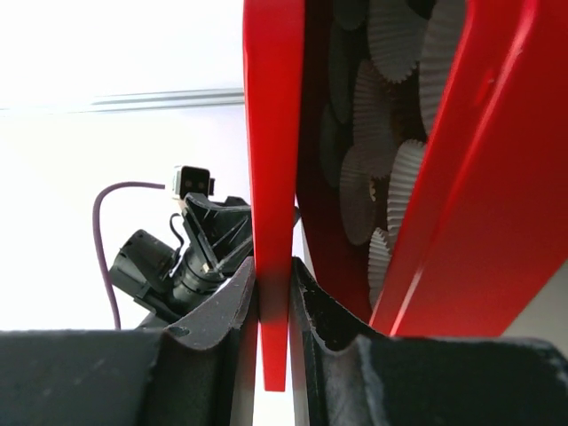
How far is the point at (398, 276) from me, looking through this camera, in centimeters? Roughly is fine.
12 centimeters.

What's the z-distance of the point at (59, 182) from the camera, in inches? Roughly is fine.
31 inches.

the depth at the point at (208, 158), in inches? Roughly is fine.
32 inches.

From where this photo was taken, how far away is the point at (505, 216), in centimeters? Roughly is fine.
10 centimeters.

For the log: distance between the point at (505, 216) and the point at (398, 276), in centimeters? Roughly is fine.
4 centimeters.

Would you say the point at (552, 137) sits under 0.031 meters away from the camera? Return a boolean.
False

